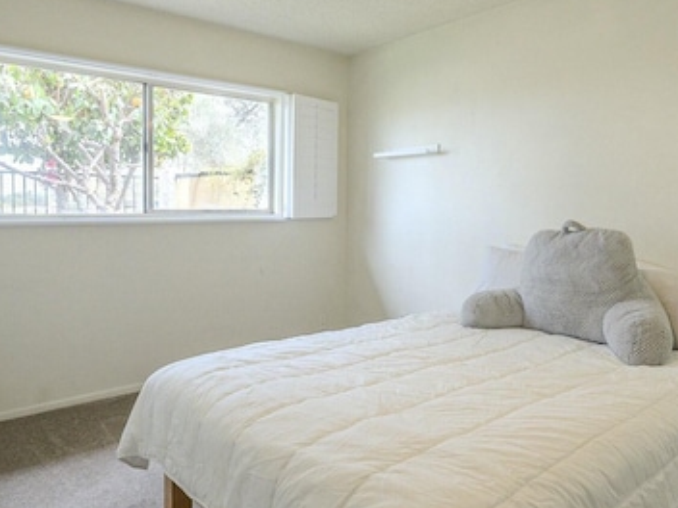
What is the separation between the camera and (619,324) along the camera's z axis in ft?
6.28

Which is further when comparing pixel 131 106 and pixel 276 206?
pixel 276 206

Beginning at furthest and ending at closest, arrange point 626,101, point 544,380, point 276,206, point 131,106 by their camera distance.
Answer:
point 276,206 > point 131,106 > point 626,101 > point 544,380

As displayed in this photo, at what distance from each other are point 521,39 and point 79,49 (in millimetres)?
2579

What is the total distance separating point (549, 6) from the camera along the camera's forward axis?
2776mm

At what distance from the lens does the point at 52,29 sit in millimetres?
3141

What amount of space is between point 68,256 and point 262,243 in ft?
3.98

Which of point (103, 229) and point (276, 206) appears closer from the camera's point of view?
point (103, 229)

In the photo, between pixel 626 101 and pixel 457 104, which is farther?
pixel 457 104

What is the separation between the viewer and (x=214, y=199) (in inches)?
154

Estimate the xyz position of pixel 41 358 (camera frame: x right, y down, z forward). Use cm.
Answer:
(-163, 57, 330)

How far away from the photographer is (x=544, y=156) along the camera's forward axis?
2.89 m

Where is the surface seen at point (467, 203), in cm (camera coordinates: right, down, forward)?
(85, -34, 337)

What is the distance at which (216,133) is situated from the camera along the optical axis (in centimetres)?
387

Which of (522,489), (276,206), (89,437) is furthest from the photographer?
(276,206)

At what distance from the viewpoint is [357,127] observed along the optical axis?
13.9 feet

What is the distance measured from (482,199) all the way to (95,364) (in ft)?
8.37

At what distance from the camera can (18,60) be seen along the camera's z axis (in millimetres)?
3127

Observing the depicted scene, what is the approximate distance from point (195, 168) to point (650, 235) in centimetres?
290

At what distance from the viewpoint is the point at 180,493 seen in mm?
1953

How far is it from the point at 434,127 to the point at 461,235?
30.7 inches

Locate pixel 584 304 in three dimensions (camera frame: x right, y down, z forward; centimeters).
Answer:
(104, 21, 213)

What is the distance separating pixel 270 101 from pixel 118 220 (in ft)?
4.55
